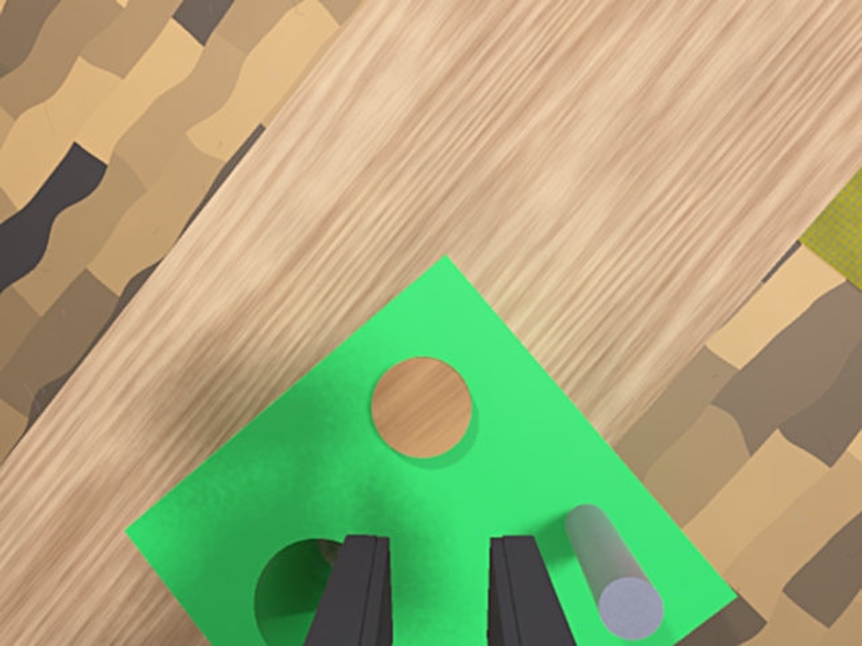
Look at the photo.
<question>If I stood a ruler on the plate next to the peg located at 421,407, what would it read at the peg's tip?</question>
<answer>0.6 cm</answer>
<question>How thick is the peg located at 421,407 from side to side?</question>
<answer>3.3 cm</answer>
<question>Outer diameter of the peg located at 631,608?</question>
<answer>1.5 cm</answer>
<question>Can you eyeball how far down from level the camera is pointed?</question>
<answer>84°</answer>
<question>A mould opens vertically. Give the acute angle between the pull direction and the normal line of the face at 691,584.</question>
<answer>0°</answer>
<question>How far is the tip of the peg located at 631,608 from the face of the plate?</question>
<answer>5.0 cm</answer>
